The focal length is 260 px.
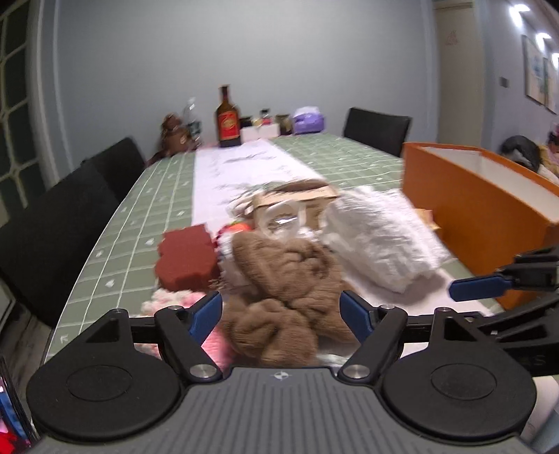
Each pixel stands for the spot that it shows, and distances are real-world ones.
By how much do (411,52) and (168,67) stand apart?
1347 mm

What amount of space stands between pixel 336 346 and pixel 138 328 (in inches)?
6.82

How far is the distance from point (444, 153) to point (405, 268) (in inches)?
13.46

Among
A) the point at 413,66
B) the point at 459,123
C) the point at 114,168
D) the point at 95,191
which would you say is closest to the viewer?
the point at 95,191

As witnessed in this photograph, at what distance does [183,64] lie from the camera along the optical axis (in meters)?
0.936

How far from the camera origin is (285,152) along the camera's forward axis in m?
0.868

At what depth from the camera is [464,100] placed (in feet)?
6.146

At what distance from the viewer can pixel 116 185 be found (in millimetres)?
634

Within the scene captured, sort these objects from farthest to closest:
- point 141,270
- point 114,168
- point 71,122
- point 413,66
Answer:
point 413,66 > point 71,122 > point 114,168 > point 141,270

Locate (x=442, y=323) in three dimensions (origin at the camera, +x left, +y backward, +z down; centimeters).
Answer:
(-5.8, -7.7, 3.3)

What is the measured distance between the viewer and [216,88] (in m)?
1.037

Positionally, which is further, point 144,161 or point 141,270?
point 144,161

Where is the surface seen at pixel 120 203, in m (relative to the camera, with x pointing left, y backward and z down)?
(0.436, -0.607, -0.081)

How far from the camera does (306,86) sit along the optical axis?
1.134 m

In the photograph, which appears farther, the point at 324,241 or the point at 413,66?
the point at 413,66

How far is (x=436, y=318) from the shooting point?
0.082 m

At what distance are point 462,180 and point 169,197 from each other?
588mm

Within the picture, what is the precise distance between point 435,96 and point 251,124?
4.025 ft

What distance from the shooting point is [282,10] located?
0.908m

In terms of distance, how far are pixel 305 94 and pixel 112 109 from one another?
3.096ft

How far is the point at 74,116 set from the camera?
0.872 meters

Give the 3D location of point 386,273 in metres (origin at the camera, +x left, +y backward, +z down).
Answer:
(-0.107, -0.248, 0.040)
